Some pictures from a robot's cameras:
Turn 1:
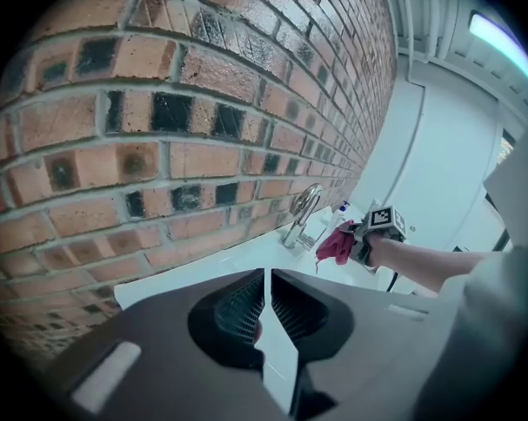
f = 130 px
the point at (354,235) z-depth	29.4 centimeters
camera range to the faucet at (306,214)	39.5 centimeters
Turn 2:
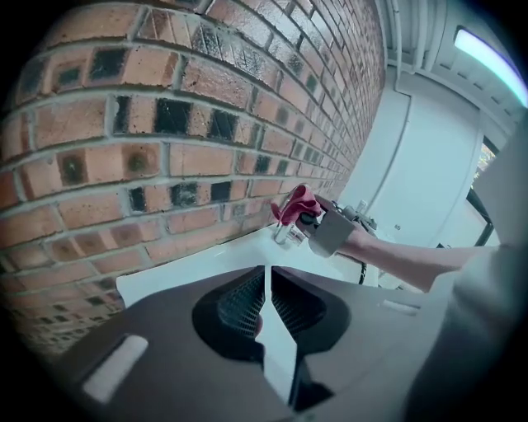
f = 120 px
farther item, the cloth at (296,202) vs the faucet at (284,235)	The faucet
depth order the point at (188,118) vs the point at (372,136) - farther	The point at (372,136)
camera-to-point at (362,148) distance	108.6 centimeters
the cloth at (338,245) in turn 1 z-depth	36.7 centimeters
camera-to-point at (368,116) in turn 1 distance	52.6 centimeters
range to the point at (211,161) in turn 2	19.5 centimeters
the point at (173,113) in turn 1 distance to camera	11.3 centimeters
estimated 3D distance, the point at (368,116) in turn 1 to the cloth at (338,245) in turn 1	75.4 centimeters
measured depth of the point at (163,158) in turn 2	13.9 centimeters
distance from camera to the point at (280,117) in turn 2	23.5 centimeters
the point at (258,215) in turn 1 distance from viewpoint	34.8 centimeters
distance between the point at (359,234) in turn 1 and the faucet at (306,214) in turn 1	16.2 centimeters
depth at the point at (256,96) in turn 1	16.4 centimeters
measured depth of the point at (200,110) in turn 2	13.7 centimeters
